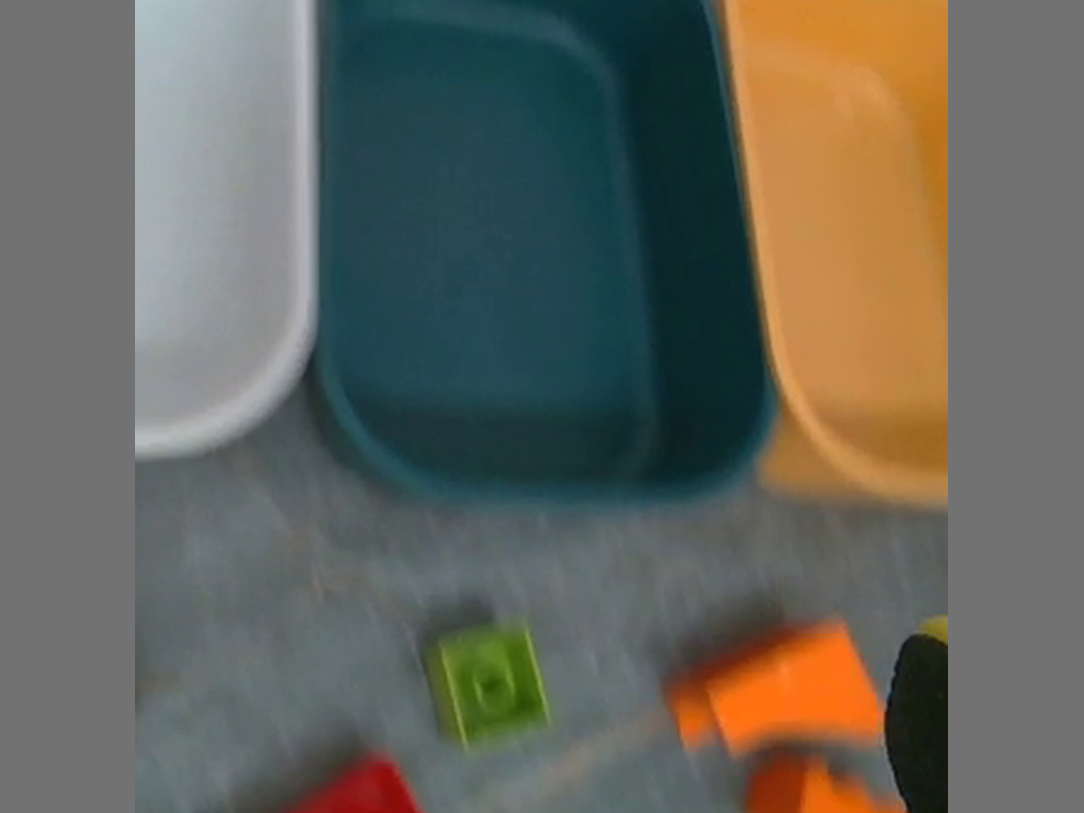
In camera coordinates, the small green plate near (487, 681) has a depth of 0.319 m.
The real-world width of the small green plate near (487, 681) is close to 0.036 m.
